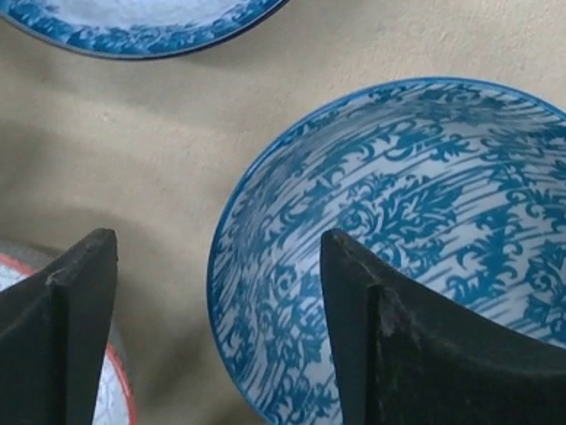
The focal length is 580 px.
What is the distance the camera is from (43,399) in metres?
0.087

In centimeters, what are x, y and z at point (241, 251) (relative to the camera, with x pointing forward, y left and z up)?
(17.1, 1.3, -1.2)

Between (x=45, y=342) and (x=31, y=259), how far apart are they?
95mm

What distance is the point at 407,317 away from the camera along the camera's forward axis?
91mm

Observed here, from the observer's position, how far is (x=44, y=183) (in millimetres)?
208

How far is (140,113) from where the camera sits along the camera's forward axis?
20.2 cm

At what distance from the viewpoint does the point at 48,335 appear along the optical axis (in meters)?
0.089

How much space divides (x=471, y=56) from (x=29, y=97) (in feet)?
0.514

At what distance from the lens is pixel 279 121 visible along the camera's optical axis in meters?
0.204

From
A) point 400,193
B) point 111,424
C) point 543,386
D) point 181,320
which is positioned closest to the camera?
point 543,386

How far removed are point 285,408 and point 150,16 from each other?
0.123 meters

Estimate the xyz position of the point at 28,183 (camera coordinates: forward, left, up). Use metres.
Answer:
(0.208, 0.096, 0.011)

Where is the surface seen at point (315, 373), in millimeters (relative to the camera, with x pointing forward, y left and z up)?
(196, -11, -53)

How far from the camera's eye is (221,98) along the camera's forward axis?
0.660 feet

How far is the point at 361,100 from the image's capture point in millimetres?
146

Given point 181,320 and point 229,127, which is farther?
point 181,320

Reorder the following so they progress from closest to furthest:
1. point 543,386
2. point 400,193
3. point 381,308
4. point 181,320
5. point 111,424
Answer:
point 543,386 < point 381,308 < point 111,424 < point 400,193 < point 181,320

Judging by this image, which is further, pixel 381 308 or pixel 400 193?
pixel 400 193

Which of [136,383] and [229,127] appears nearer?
[229,127]

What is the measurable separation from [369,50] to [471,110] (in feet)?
0.172

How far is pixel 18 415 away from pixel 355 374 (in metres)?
0.064

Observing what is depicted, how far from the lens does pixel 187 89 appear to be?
0.656 feet

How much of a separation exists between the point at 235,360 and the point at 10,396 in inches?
3.90
